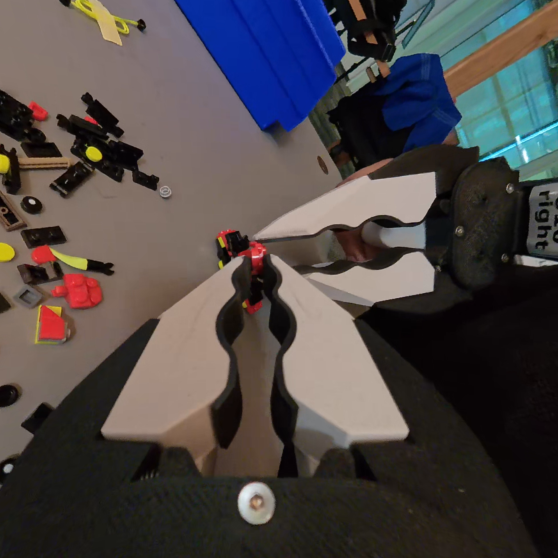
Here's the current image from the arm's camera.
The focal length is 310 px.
Operator: Estimate the camera's range to the blue bin @ column 244, row 8. Answer in cm. Tell me briefly.
Robot: 31.3cm from the camera.
Operator: How far does the camera sit from the grey table @ column 138, row 223 (cm)? Tell me briefly.
Robot: Close to 18.9cm.
Operator: Would the point at column 151, row 490 be farther from the viewpoint than the point at column 50, row 116? Reply YES or NO.
Robot: NO.
Operator: Checking: how far is the blue bin @ column 244, row 8 from the point at column 227, row 412 (cm)? Tell me briefly.
Robot: 38.2cm
Operator: What's the depth to the point at column 443, row 289 (cm)? Tell me briefly.
Robot: 18.9cm from the camera.
